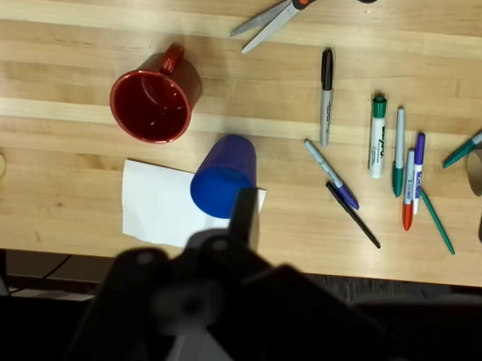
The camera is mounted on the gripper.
Is the mug near (156, 91) small enough across to fit a 0.05 m opening? Return a boolean.
false
